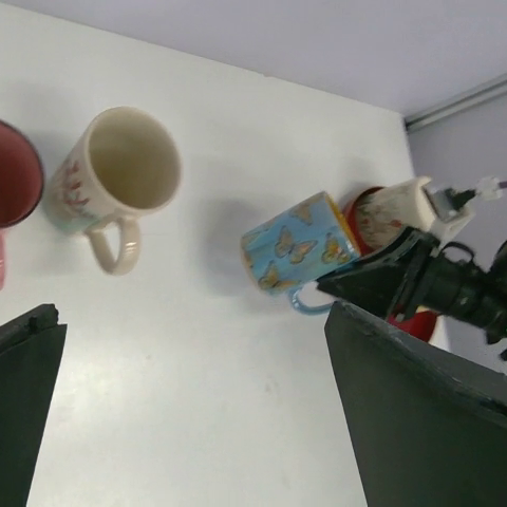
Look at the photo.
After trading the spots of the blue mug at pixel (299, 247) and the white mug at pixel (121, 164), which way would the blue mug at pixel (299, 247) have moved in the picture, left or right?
left

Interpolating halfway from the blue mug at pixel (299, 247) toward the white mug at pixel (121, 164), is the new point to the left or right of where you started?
left

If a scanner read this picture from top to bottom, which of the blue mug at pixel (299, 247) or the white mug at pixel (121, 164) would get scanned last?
the blue mug

